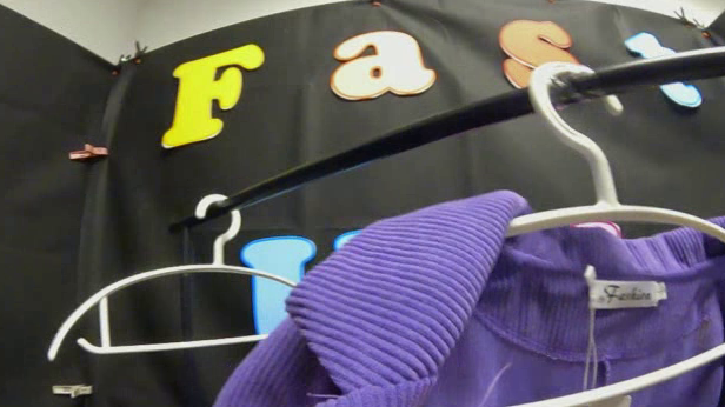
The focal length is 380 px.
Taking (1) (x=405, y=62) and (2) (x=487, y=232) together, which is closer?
(2) (x=487, y=232)

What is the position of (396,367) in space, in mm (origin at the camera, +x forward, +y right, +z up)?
(110, 12, -59)

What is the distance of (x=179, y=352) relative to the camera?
29.42 inches

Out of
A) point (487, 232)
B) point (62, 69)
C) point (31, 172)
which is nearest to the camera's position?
point (487, 232)

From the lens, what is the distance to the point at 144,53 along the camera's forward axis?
1.04 meters

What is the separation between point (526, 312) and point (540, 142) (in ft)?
2.13

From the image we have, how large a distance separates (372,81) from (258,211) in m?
0.42

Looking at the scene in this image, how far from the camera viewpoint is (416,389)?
0.355 ft

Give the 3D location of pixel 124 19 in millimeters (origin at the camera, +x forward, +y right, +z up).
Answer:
(1487, -1207, 1183)

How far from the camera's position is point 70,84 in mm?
837

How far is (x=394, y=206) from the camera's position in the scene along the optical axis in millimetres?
742

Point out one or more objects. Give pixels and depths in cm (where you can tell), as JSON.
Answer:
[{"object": "purple ribbed jacket", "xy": [419, 315], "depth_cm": 12.0}, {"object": "black rail", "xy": [631, 74]}, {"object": "empty white hanger", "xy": [160, 305]}]

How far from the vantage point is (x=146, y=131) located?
91.9 centimetres

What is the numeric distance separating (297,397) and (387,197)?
63.2cm

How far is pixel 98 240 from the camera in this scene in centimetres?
83.8

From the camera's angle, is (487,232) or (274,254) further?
(274,254)

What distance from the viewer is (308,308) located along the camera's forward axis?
0.411ft

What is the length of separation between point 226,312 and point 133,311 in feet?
0.95
